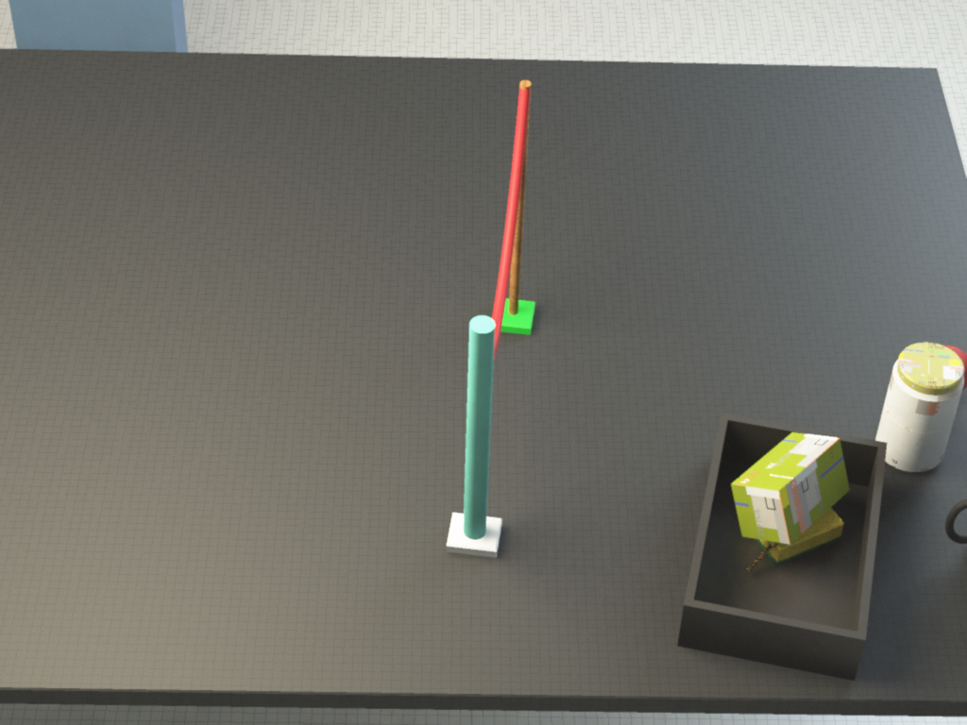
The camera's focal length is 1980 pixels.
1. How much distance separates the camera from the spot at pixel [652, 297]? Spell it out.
two hundred sixty-three centimetres
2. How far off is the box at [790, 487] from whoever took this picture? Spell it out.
two hundred twenty-four centimetres
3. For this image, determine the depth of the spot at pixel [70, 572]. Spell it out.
two hundred twenty-eight centimetres
